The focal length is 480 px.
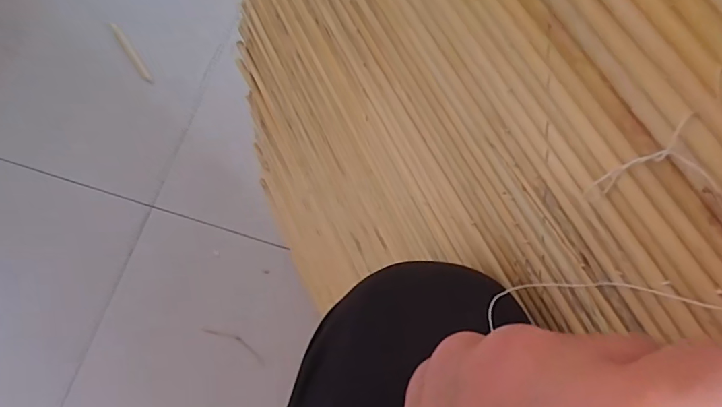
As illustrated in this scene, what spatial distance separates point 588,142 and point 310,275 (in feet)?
1.443

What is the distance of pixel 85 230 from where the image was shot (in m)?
1.149

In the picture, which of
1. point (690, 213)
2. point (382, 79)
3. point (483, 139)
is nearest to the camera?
point (690, 213)

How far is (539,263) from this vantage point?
243 mm

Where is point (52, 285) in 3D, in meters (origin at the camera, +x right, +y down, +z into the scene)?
(-0.681, 0.180, 1.061)

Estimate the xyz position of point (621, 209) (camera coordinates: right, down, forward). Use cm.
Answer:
(10.4, 0.3, 19.2)

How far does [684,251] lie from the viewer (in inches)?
6.90

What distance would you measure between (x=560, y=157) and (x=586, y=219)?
0.095ft

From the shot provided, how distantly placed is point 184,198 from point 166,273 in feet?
0.367

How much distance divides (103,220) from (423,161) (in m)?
1.076

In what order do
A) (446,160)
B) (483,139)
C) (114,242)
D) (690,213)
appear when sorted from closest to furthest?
1. (690,213)
2. (483,139)
3. (446,160)
4. (114,242)

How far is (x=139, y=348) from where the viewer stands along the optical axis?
0.600 meters

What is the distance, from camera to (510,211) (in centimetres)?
25.1

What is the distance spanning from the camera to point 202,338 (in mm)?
615

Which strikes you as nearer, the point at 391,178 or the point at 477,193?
the point at 477,193

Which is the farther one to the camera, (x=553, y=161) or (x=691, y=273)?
(x=553, y=161)

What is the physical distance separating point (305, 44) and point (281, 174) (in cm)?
19.4

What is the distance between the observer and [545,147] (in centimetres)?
21.6

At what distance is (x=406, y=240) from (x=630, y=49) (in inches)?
8.55

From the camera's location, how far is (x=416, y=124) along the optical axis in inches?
11.86

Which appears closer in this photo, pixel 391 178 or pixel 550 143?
pixel 550 143

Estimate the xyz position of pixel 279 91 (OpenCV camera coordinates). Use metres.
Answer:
(-0.085, -0.117, 0.501)

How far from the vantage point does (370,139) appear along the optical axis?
0.357 metres
